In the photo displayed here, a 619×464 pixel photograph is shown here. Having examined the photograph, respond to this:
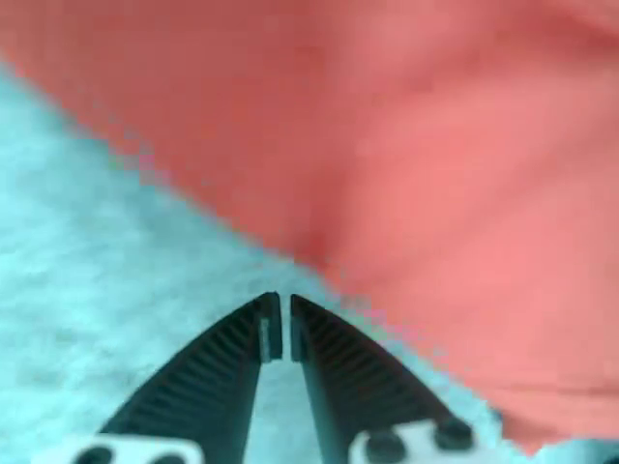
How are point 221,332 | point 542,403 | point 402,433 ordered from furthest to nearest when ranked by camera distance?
1. point 542,403
2. point 221,332
3. point 402,433

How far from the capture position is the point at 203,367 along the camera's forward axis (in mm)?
98

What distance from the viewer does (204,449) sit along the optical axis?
0.255 ft

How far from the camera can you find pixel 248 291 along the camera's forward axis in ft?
0.496

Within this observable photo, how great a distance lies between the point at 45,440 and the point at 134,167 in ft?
0.520

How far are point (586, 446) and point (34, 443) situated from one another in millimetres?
265

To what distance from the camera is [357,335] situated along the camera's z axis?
0.362 ft

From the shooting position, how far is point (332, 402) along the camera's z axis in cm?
8.9

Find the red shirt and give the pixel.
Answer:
[435, 145]

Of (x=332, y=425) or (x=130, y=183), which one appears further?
(x=130, y=183)

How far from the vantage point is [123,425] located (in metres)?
0.082

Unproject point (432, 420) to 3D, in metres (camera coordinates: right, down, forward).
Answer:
(0.025, 0.036, 0.083)

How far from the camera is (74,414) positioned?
19.5 centimetres

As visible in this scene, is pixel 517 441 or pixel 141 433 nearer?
pixel 141 433

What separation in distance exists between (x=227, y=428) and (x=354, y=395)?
0.026 metres

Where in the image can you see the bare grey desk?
(88, 272)

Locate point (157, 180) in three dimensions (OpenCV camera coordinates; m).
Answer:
(-0.041, -0.014, 0.125)

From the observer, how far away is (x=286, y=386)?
0.181 m

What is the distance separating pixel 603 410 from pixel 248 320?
177 mm
